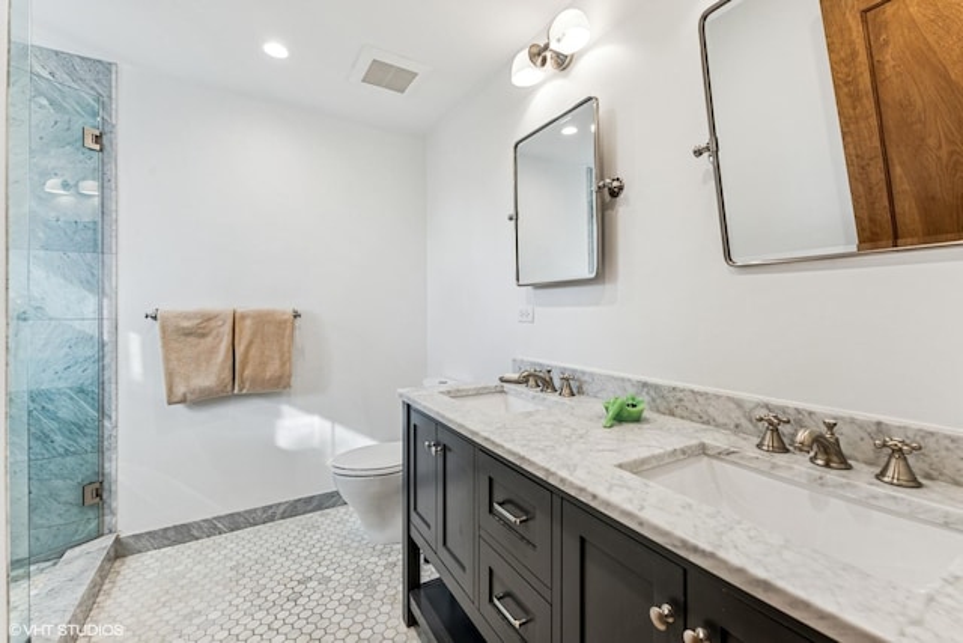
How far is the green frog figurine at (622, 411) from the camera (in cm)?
117.8
